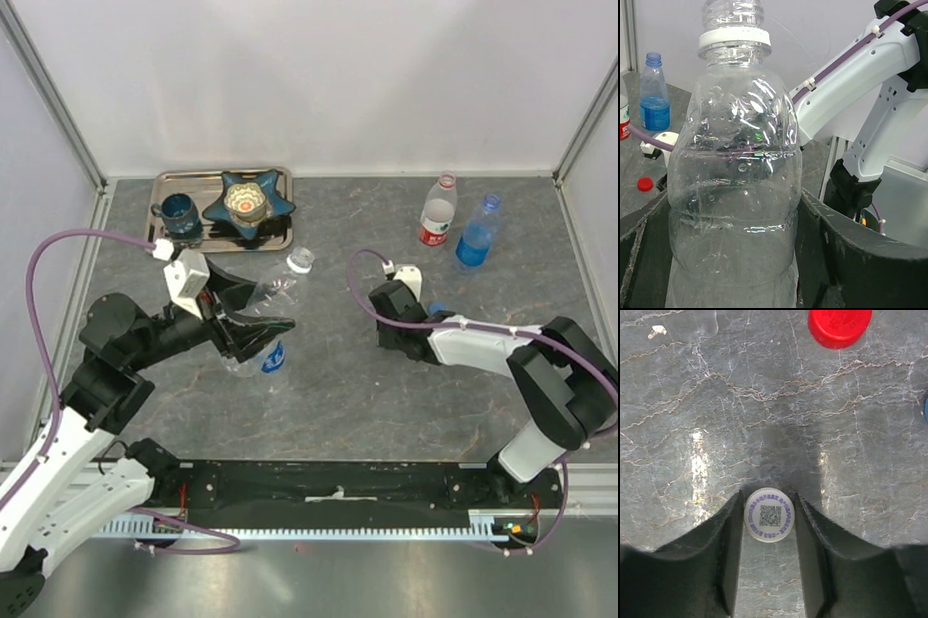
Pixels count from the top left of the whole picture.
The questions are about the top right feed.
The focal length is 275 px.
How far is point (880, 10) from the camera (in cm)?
34.1
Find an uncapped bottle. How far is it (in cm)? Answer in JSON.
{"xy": [733, 164], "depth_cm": 9.6}
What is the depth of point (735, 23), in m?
0.107
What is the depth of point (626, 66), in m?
0.952
